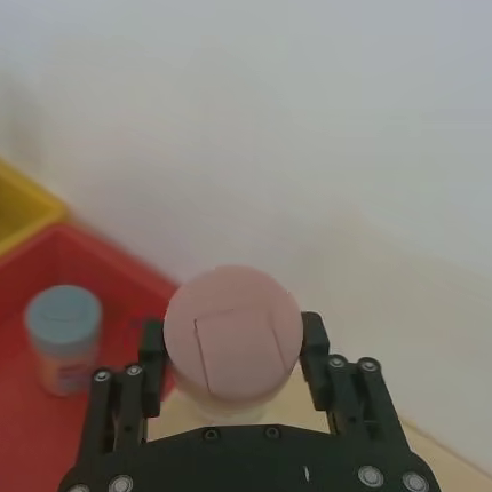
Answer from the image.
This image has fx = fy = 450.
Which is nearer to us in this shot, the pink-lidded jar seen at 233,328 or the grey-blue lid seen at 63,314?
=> The pink-lidded jar
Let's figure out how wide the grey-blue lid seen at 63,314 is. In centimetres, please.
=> 4.8 cm
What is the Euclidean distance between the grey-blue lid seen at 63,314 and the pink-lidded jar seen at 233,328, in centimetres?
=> 18.2 cm
